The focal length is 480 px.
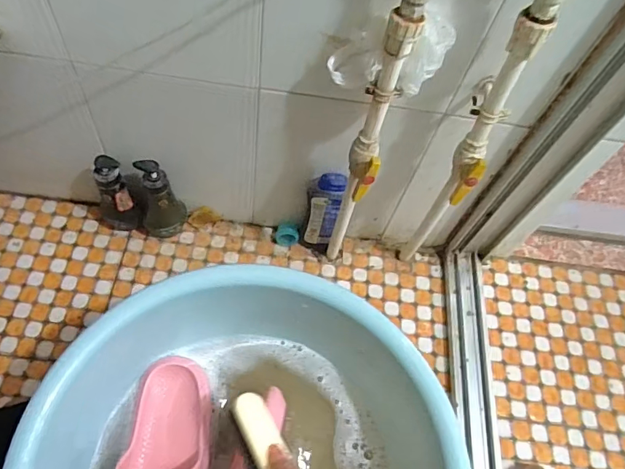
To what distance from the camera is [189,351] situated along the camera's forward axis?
624mm

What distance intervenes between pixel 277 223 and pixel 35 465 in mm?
563

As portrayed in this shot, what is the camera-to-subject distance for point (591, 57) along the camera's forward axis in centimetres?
54.1

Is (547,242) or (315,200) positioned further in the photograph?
(547,242)

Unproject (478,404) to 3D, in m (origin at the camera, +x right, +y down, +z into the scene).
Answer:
(0.264, 0.271, 0.776)

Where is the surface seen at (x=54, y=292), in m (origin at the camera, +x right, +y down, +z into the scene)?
(-0.452, 0.102, 0.813)

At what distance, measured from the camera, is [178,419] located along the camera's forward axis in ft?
1.86

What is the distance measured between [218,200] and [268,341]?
32.7 centimetres

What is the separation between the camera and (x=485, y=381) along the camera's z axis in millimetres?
802

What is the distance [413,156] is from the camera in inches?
28.39

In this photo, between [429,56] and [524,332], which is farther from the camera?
[524,332]

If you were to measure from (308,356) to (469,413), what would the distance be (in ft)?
1.00

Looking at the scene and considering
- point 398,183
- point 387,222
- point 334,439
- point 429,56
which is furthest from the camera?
point 387,222

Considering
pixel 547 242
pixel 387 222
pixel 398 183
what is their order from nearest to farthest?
pixel 398 183 < pixel 387 222 < pixel 547 242

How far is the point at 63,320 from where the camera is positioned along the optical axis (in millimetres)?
797

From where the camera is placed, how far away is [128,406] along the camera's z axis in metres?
0.58

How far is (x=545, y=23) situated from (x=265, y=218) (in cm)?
56.5

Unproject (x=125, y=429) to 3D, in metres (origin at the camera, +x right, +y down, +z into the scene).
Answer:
(-0.228, 0.237, 0.570)

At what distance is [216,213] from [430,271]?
1.386 feet

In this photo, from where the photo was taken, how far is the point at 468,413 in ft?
2.52

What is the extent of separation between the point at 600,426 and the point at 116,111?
36.02 inches

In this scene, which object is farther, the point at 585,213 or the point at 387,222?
the point at 585,213

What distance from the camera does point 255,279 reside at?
56.4 cm
